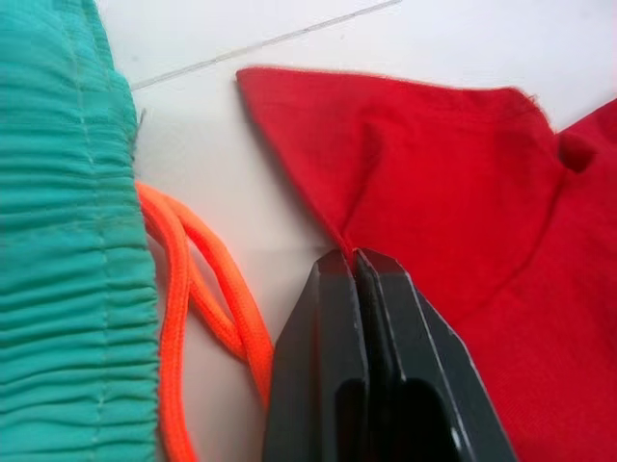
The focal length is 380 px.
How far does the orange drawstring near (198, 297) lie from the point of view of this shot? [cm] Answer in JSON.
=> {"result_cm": 8.3}
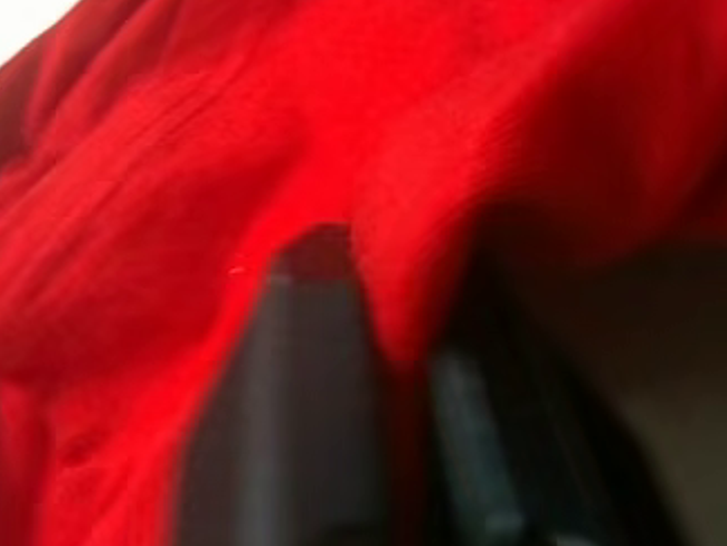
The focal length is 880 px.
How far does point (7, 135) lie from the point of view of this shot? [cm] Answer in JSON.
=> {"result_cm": 20.6}
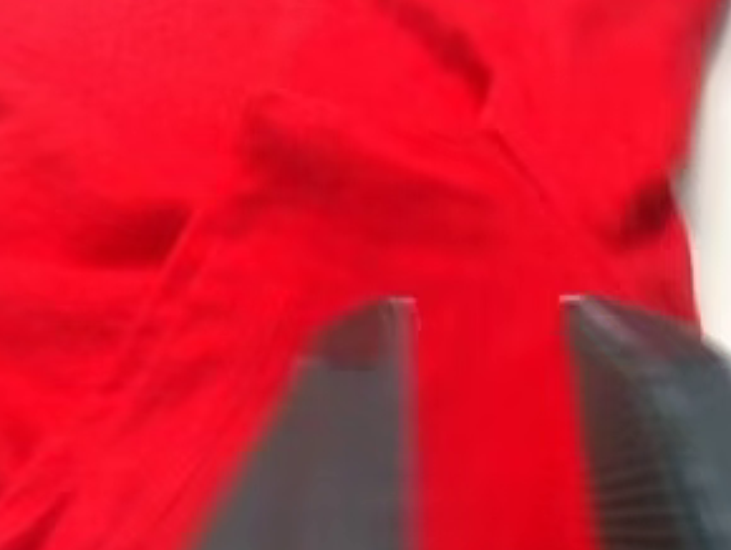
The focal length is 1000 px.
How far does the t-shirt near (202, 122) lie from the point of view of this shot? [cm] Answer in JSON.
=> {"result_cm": 21.5}
